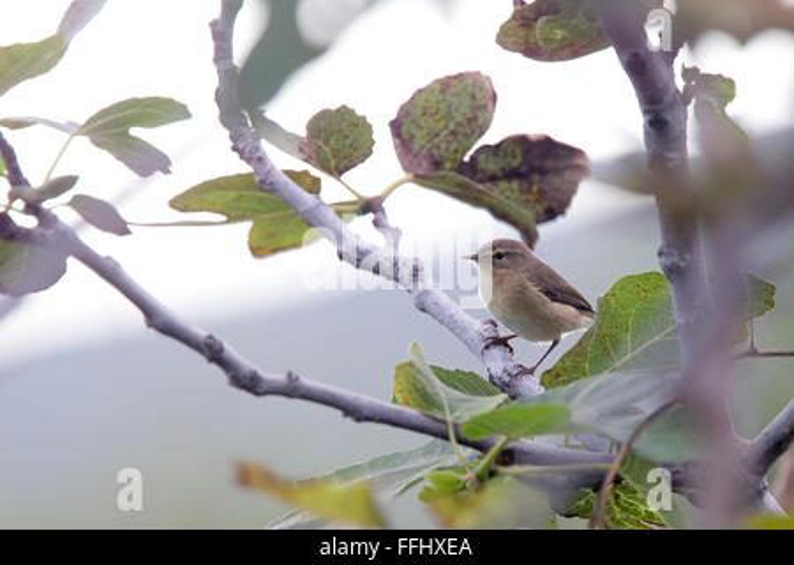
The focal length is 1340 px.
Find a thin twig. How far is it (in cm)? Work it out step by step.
Position in the image: (618, 463)
Endpoints: (590, 527), (673, 399)
Span in pixels = √((673 - 590)² + (527 - 399)²) = 153 px
True span ≈ 6.5 cm
Depth = focal length · true span / span in pixels = 1340 · 6.5 / 153 = 56.9 cm
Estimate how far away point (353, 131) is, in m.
0.683
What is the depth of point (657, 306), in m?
0.696
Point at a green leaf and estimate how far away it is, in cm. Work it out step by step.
Position in the image: (639, 329)
Endpoints: (544, 373), (768, 283)
Span in pixels = √((768 - 544)² + (373 - 283)²) = 241 px
True span ≈ 12.6 cm
Depth = focal length · true span / span in pixels = 1340 · 12.6 / 241 = 70.1 cm
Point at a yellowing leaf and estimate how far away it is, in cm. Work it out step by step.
Position in the image: (316, 497)
Endpoints: (237, 474), (382, 518)
Span in pixels = √((382 - 237)² + (518 - 474)²) = 152 px
True span ≈ 6.0 cm
Depth = focal length · true span / span in pixels = 1340 · 6.0 / 152 = 52.9 cm
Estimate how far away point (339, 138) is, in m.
0.682
